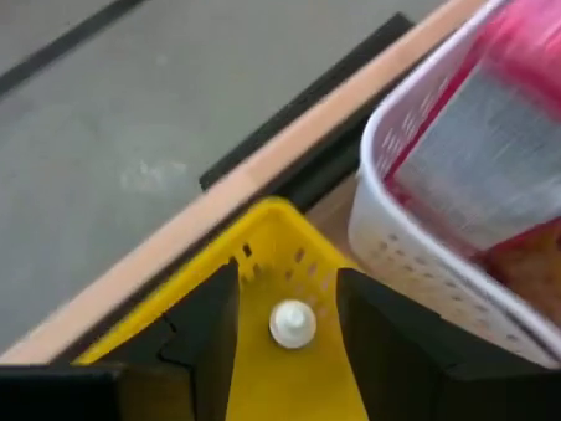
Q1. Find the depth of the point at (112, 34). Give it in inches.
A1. 50.8 inches

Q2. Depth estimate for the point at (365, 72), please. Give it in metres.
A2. 0.225 metres

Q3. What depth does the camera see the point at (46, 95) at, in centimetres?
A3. 120.7 centimetres

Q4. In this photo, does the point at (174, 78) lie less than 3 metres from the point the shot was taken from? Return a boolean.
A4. true

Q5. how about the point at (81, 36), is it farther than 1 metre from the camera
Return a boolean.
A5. true

